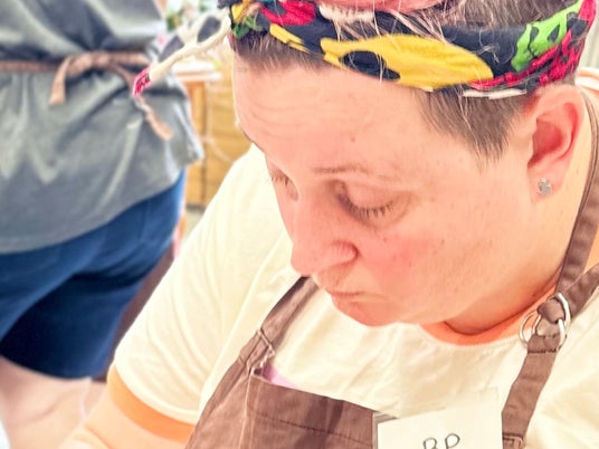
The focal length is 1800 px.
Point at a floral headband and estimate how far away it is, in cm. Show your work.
Location: (381, 29)
Edges: (170, 37), (583, 37)
Size in the image = 583 - 170 = 413 px
Actual size ~ 18.6 cm
Distance from the camera = focal length * actual size / size in the image = 1800 * 18.6 / 413 = 81.1 cm
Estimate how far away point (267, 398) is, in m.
1.00
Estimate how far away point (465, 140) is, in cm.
83.1
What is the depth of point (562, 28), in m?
0.83
